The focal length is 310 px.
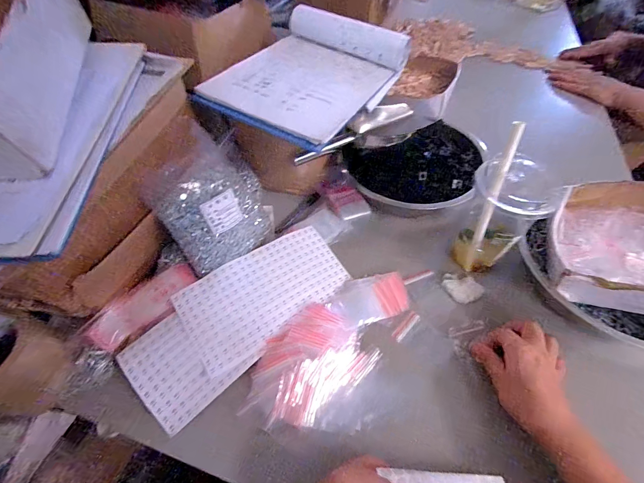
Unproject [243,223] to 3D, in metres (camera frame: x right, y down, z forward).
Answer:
(-0.107, -0.025, 0.424)

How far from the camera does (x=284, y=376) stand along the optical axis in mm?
368

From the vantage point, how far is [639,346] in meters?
0.37

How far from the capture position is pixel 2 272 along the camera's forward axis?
266 mm

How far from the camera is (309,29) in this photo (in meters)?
0.55

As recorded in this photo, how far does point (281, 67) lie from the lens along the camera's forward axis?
51.1 cm

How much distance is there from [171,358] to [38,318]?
161 mm

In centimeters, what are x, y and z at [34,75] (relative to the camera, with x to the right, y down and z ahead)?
(-27.3, -15.8, 29.3)

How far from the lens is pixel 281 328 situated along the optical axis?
398 mm

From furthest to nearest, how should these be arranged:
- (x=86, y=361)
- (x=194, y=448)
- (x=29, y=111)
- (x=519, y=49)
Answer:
(x=519, y=49) → (x=86, y=361) → (x=194, y=448) → (x=29, y=111)

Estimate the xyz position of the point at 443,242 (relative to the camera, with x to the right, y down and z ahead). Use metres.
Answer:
(0.190, 0.001, 0.481)

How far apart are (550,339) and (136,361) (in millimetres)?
498

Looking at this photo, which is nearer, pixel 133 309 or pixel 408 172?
pixel 133 309

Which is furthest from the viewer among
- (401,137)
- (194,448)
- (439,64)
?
(439,64)

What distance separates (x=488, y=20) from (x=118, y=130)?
1.13m

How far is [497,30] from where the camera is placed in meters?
0.94

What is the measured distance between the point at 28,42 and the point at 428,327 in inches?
20.86

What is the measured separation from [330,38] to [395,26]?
1.462 ft

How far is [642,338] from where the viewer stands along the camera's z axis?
0.37m

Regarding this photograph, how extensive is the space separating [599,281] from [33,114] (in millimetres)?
610

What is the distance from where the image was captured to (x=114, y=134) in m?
0.34

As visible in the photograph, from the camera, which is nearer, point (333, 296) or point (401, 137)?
point (333, 296)
